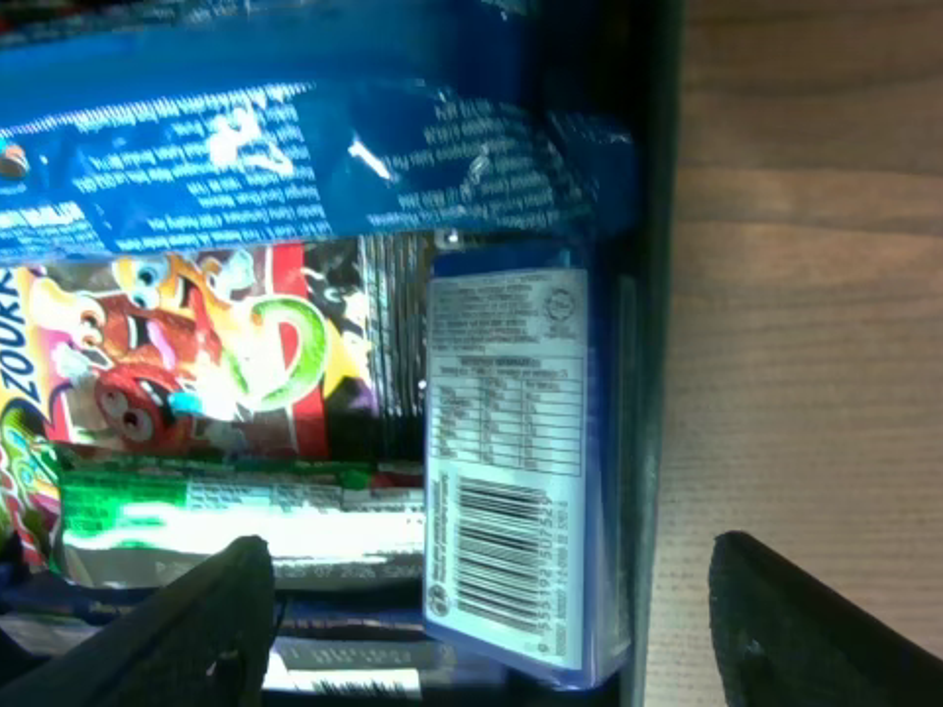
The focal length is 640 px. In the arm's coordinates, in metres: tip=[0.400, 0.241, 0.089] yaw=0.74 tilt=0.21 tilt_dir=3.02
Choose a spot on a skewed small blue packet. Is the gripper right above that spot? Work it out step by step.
Skewed small blue packet: at (211, 124)
Where the gripper would land: (531, 383)
Offset right in the picture ≈ -0.045 m
Offset up in the picture ≈ 0.066 m
Picture right, in the arm's axes = (cos(yaw), sin(yaw)) = (cos(0.74), sin(0.74)) = (0.738, 0.674)
Picture up, in the arm's axes = (-sin(yaw), cos(yaw)) = (-0.674, 0.738)
Move = offset right · picture right + offset up · picture up = -0.045 · (0.738, 0.674) + 0.066 · (-0.674, 0.738) = (-0.078, 0.018) m
New position = tip + move = (0.400, 0.241) + (-0.078, 0.018) = (0.322, 0.259) m
Distance to move = √((-0.078)² + 0.018²) = 0.080 m
Lined up (within 0.02 m)? 0.080 ≥ 0.02, so no
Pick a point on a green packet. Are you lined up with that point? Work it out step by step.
Green packet: at (156, 511)
Where the gripper would land: (531, 383)
Offset right in the picture ≈ -0.082 m
Offset up in the picture ≈ -0.017 m
Picture right, in the arm's axes = (cos(yaw), sin(yaw)) = (cos(0.74), sin(0.74)) = (0.738, 0.674)
Picture up, in the arm's axes = (-sin(yaw), cos(yaw)) = (-0.674, 0.738)
Move = offset right · picture right + offset up · picture up = -0.082 · (0.738, 0.674) + (-0.017) · (-0.674, 0.738) = (-0.049, -0.068) m
New position = tip + move = (0.400, 0.241) + (-0.049, -0.068) = (0.351, 0.173) m
Distance to move = √((-0.049)² + (-0.068)²) = 0.084 m
Lined up (within 0.02 m)? 0.084 ≥ 0.02, so no
